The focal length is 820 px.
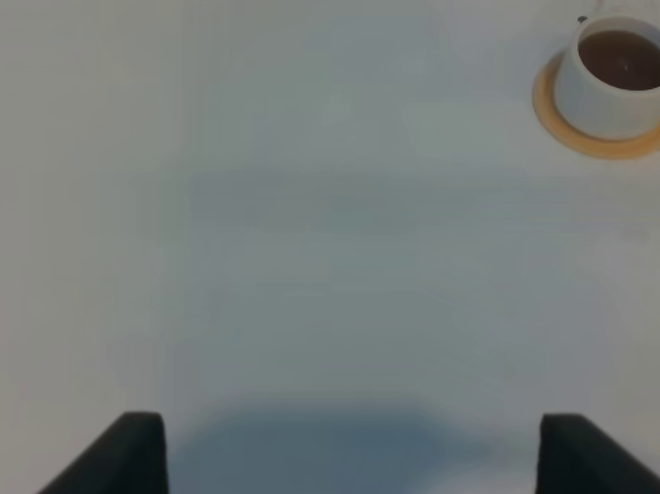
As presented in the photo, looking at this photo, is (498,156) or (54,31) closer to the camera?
(498,156)

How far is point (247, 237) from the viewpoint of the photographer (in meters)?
0.37

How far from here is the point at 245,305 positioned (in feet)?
1.16

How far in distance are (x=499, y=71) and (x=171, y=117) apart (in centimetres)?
17.0

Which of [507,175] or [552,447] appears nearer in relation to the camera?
[552,447]

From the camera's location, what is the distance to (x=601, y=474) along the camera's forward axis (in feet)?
0.33

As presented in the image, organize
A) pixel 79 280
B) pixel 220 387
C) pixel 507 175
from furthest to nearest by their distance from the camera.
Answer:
1. pixel 507 175
2. pixel 79 280
3. pixel 220 387

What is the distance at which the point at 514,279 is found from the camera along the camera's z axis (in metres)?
0.36

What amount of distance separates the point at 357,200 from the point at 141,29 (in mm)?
159

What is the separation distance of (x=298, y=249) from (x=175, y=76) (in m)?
0.12

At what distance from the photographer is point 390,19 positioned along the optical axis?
0.45m

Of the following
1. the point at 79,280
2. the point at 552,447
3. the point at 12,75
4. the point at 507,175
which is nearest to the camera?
the point at 552,447

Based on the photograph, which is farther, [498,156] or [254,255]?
[498,156]

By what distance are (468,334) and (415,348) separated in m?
0.02

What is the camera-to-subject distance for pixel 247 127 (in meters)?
0.41

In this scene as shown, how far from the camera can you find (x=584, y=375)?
1.107 feet

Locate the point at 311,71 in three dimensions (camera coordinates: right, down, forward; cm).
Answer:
(-1.0, -9.1, 42.6)

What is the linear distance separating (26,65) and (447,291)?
0.803ft

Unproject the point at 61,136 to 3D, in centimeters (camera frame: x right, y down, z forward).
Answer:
(-13.0, -5.4, 40.1)

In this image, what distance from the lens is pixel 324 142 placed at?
0.40m

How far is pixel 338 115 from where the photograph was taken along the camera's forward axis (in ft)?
1.34

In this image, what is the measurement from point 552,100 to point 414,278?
12.3 cm

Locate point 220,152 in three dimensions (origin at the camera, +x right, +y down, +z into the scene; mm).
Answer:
(-53, -46, 397)
